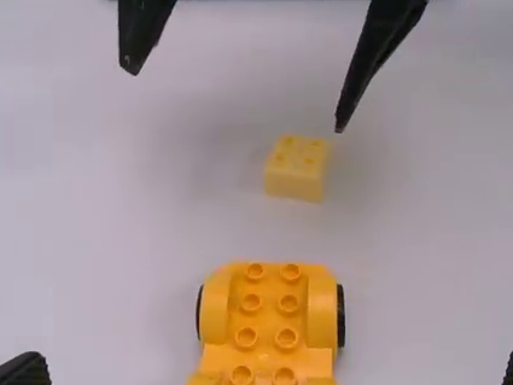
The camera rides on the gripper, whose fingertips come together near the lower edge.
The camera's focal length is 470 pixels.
| fingertip plane to the block at (296, 164) | 17 centimetres. |
| the block at (296, 164) left or right of hand | Right. |
